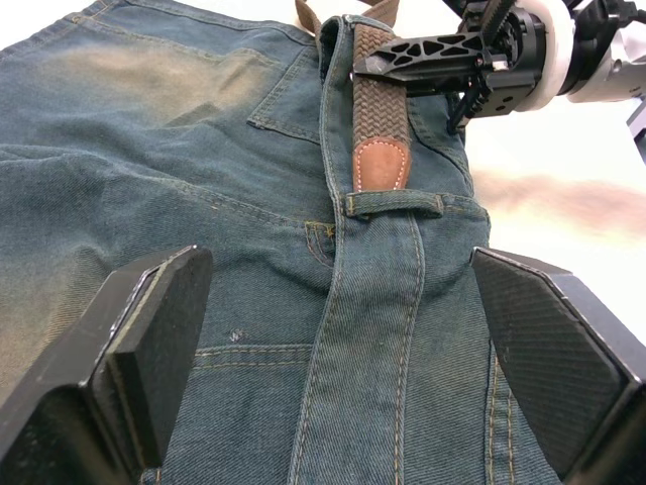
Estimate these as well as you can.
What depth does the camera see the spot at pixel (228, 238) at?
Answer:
~21.0 cm.
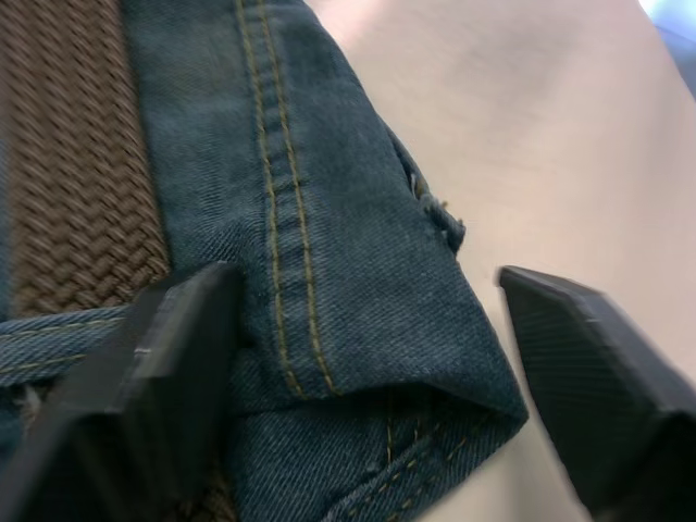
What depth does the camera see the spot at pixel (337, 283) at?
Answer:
~8.4 cm.
